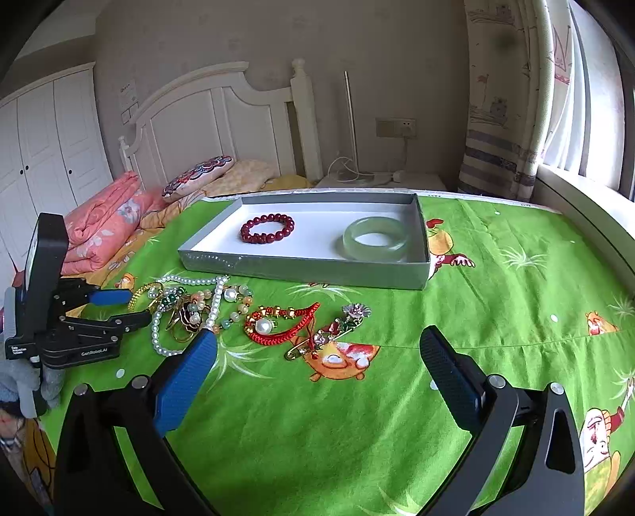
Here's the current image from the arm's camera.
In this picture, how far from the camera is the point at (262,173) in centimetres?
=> 104.1 cm
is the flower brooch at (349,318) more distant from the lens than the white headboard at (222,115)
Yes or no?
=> no
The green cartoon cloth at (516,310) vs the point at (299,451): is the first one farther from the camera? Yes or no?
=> yes
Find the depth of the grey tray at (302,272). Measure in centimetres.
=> 23.7 cm
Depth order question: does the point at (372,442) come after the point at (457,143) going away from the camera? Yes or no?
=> no
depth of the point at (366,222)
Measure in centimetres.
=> 29.0 cm
